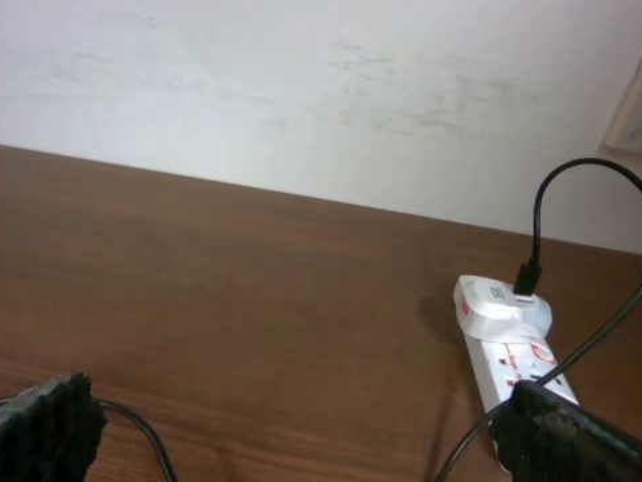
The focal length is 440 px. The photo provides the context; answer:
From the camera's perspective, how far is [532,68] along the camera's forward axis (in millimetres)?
536

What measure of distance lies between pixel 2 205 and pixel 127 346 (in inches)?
11.43

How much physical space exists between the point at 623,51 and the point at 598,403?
411 millimetres

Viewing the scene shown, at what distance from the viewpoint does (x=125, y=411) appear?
0.902ft

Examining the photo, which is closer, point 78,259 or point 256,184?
point 78,259

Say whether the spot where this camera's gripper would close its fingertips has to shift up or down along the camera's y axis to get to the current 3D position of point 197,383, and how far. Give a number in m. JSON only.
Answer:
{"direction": "down", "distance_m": 0.068}

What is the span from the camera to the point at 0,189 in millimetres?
509

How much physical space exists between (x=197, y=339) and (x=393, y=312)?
0.19 meters

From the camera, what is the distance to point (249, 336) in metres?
0.36

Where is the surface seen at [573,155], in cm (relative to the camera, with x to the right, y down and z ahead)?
(33.1, -11.2, 58.2)

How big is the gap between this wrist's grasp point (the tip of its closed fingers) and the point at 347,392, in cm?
24.5

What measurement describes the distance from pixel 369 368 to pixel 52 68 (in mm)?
572

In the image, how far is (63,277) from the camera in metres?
0.39

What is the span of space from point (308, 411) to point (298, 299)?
130mm

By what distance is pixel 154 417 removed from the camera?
0.916 feet

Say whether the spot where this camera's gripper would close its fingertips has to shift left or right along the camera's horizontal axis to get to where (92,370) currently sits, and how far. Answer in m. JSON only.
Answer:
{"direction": "left", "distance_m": 0.159}

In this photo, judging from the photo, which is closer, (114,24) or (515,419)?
(515,419)

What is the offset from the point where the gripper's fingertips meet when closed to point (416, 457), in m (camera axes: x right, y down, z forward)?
(0.067, 0.108, 0.193)

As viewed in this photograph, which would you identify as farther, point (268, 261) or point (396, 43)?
point (396, 43)

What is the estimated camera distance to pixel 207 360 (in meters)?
0.33

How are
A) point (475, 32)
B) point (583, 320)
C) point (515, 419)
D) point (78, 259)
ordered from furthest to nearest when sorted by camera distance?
point (475, 32)
point (583, 320)
point (78, 259)
point (515, 419)

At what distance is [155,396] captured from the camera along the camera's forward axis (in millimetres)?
293

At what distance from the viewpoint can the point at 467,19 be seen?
51.6cm

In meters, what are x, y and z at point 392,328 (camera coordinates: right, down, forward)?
(0.065, 0.080, 0.401)

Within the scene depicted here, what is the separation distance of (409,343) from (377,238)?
0.19 m

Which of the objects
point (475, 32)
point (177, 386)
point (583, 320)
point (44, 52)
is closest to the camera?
point (177, 386)

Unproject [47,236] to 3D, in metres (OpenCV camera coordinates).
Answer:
(-0.287, -0.005, 0.440)
